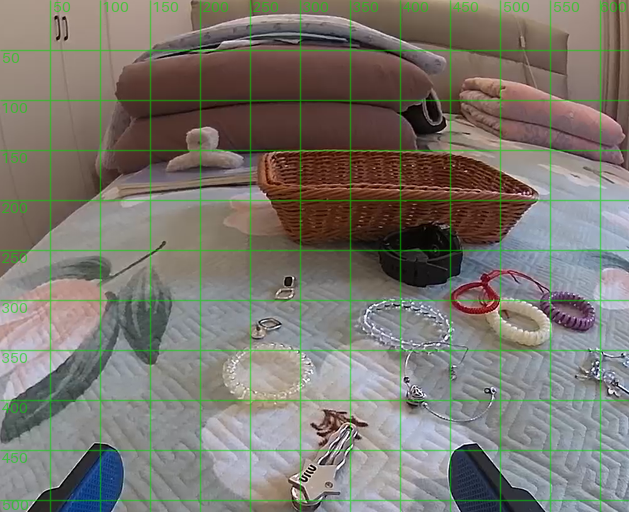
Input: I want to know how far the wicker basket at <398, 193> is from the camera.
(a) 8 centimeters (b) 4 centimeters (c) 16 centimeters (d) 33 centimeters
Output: (d) 33 centimeters
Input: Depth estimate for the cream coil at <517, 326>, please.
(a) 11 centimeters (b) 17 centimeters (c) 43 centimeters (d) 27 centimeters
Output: (d) 27 centimeters
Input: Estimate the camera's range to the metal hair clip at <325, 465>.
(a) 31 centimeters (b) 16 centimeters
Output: (b) 16 centimeters
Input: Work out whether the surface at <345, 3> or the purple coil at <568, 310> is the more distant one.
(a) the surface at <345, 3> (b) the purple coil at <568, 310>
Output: (a) the surface at <345, 3>
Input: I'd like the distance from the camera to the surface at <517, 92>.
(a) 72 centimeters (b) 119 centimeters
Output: (b) 119 centimeters
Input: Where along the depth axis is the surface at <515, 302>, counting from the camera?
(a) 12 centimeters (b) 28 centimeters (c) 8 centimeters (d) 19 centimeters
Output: (b) 28 centimeters
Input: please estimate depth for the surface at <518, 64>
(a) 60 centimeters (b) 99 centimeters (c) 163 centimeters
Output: (c) 163 centimeters
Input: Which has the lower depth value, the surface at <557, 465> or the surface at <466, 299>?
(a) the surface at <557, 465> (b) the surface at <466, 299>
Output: (a) the surface at <557, 465>
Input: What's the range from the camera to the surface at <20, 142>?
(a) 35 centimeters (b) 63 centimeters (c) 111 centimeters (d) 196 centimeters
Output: (c) 111 centimeters
